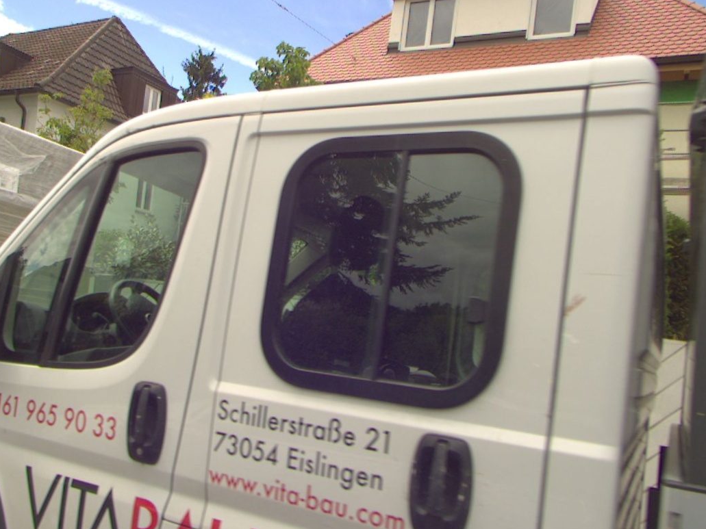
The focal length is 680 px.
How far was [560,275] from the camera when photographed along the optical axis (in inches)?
60.1

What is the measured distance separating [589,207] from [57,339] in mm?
1620

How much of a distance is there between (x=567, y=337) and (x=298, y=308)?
2.45 ft

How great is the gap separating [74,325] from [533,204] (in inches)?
61.1

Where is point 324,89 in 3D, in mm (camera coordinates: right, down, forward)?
(-80, -434, 1787)

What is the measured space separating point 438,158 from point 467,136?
8cm

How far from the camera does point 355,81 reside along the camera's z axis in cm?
177

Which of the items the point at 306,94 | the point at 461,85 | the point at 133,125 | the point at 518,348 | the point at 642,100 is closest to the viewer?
the point at 518,348

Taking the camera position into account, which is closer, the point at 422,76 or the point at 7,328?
the point at 422,76

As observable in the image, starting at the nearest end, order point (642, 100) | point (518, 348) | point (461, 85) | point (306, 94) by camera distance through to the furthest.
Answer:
1. point (518, 348)
2. point (642, 100)
3. point (461, 85)
4. point (306, 94)

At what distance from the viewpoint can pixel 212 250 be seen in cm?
188

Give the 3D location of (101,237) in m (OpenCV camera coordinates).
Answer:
(-0.80, -0.08, 2.08)

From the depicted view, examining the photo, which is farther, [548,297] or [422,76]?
[422,76]

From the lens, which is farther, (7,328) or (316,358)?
(7,328)

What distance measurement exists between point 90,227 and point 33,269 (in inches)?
12.0

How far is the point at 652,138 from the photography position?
1344 millimetres

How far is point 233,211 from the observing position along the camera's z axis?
190cm

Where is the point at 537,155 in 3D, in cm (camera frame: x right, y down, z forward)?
(40, -23, 159)

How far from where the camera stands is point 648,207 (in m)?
1.32

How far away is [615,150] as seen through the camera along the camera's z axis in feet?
4.71

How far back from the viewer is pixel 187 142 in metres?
2.01

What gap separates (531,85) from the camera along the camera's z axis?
1510 millimetres

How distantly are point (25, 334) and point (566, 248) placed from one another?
1.79m
